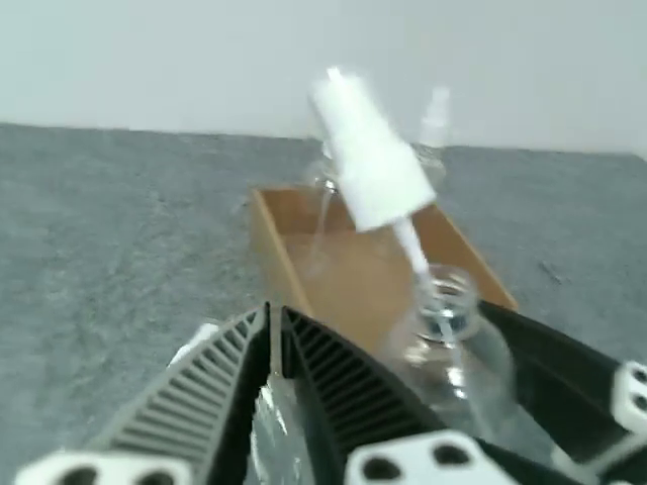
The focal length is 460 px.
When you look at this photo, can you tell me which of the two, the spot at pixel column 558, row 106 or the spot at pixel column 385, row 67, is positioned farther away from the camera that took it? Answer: The spot at pixel column 558, row 106
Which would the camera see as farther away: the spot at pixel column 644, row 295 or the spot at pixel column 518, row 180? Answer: The spot at pixel column 518, row 180
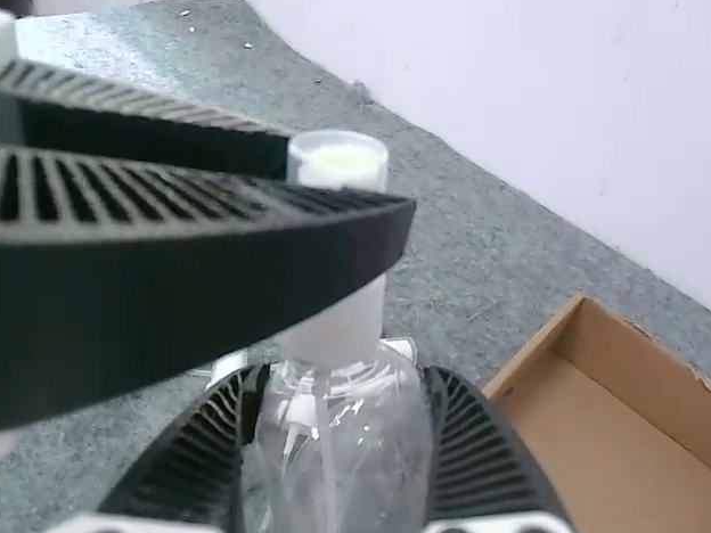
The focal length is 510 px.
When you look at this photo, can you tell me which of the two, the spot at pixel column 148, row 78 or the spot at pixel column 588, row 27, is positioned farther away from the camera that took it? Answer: The spot at pixel column 148, row 78
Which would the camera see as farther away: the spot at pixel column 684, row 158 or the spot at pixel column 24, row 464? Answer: The spot at pixel column 684, row 158
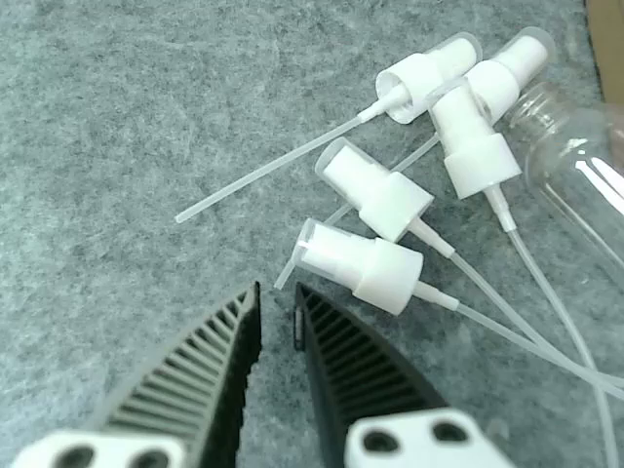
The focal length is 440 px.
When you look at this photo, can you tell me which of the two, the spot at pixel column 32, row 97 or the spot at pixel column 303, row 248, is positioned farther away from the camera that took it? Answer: The spot at pixel column 32, row 97
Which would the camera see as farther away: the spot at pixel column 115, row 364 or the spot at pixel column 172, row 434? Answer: The spot at pixel column 115, row 364
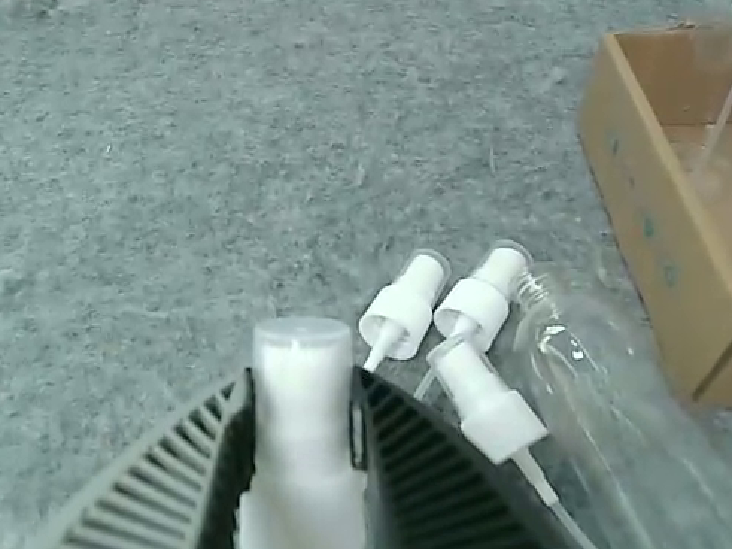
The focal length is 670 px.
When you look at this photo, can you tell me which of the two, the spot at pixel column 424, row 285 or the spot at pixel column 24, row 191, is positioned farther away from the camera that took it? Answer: The spot at pixel column 24, row 191
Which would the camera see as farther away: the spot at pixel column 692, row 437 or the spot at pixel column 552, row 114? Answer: The spot at pixel column 552, row 114
